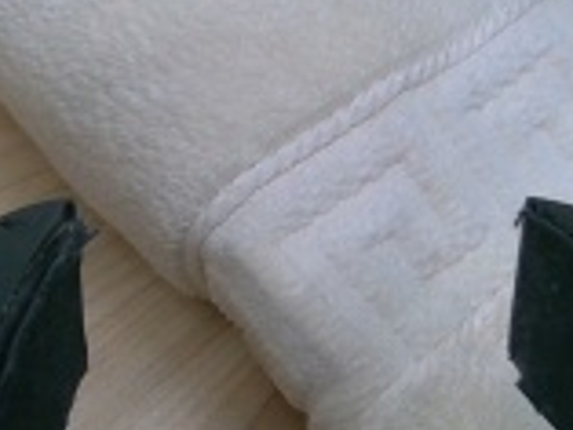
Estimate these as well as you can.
**Question:** Pixel (458, 187) is how far from pixel (125, 184) in cm? Answer in a sentence.
**Answer:** Between pixel (125, 184) and pixel (458, 187), the distance is 6.2 cm.

**Question:** Camera-to-pixel (275, 71) range in cm? Answer in a sentence.
**Answer:** Seen from the camera, pixel (275, 71) lies at a depth of 14.7 cm.

**Question:** Pixel (344, 311): more than 7 cm from the lens or not? (yes/no)
**Answer:** yes

**Question:** Check whether the distance from the camera to pixel (213, 154) is below 20 cm. (yes/no)
**Answer:** yes

**Question:** Tell me the distance between the camera and pixel (363, 191). Use cm. Answer in a sentence.
**Answer:** Pixel (363, 191) appears at a camera distance of 14.4 cm.

**Question:** i need the depth for pixel (125, 184)
Use cm. Answer in a sentence.
**Answer:** The estimated depth of pixel (125, 184) from the camera is 14.4 cm.

**Question:** What is the true 3D distance from pixel (322, 366) to pixel (363, 191) in cm? Answer in a sentence.
**Answer:** The distance from pixel (322, 366) to pixel (363, 191) is 3.2 cm.

**Question:** How far off is pixel (458, 187) from whoever took this picture in cm? Answer in a sentence.
**Answer:** The z-distance from the camera to pixel (458, 187) is 15.1 cm.

